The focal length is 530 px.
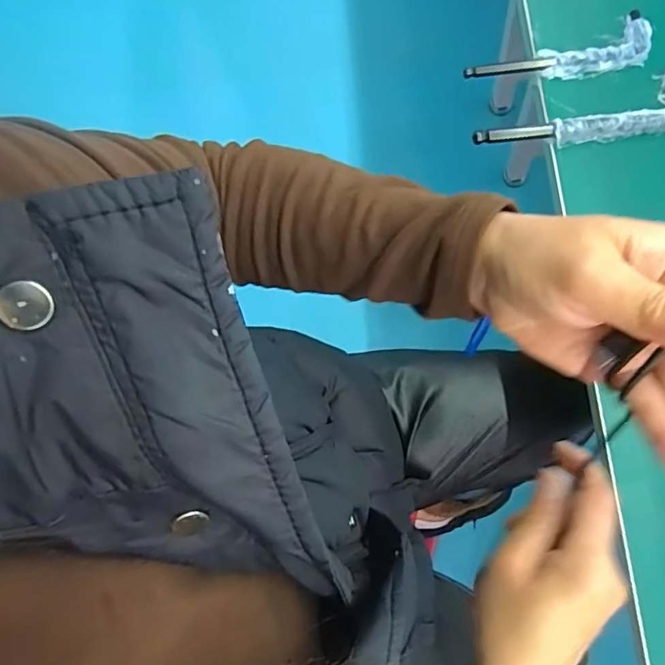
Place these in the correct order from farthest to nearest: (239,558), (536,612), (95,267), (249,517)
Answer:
(536,612), (239,558), (249,517), (95,267)

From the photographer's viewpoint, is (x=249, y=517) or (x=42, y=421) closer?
(x=42, y=421)

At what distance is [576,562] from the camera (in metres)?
0.240

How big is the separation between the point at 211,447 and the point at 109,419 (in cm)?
2.5

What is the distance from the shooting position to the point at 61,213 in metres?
0.132

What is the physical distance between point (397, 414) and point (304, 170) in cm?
27.3

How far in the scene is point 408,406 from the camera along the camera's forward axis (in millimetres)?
510

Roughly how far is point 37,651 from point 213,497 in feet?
0.223

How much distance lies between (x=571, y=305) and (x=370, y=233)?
116 millimetres

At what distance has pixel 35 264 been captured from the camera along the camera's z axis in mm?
134

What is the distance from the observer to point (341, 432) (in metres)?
0.439

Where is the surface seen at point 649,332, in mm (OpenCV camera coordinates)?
(122, 0, 184)

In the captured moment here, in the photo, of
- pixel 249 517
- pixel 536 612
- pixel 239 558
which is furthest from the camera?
pixel 536 612

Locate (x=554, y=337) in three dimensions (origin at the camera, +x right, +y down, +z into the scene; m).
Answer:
(0.104, 0.002, 0.231)

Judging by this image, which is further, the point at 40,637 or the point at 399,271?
the point at 399,271

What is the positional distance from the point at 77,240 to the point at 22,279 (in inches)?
0.58

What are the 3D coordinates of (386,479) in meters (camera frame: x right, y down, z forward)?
(0.048, 0.121, 0.432)

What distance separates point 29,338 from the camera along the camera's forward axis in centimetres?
13.6

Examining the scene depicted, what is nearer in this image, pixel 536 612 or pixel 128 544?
pixel 128 544

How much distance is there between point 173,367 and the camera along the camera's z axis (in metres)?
0.140

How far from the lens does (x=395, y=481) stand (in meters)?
0.440

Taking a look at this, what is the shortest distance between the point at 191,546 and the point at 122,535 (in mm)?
24

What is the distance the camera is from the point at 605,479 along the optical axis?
0.256 m
